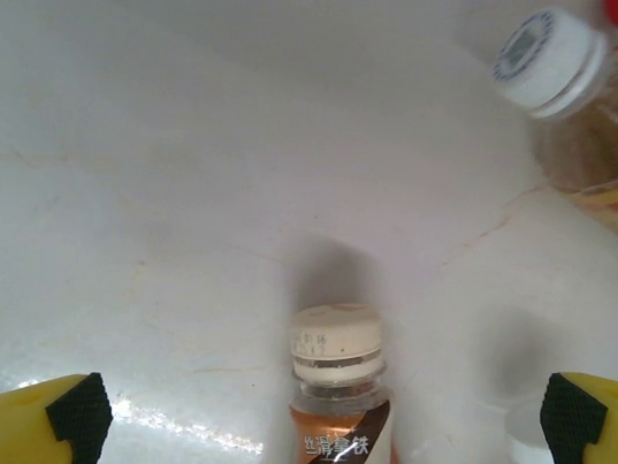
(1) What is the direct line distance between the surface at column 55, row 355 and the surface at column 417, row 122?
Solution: 15.5 cm
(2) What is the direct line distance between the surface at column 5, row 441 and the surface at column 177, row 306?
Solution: 9.7 cm
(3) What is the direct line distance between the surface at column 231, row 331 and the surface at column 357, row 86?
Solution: 10.2 cm
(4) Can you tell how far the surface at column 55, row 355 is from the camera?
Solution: 15.6 cm
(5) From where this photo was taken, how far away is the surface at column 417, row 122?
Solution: 17.3 cm
